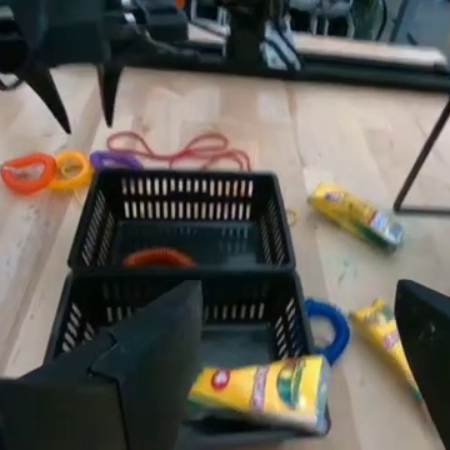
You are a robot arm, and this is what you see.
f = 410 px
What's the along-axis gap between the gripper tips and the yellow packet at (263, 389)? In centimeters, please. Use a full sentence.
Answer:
The forward distance from the fingertips along the gripper's axis to the yellow packet at (263, 389) is 8.0 centimeters.
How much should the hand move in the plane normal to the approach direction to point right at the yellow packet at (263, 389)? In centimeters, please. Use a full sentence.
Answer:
The in-plane displacement from the gripper axis to the yellow packet at (263, 389) amounts to 0.8 centimeters to the left and 10.6 centimeters down.
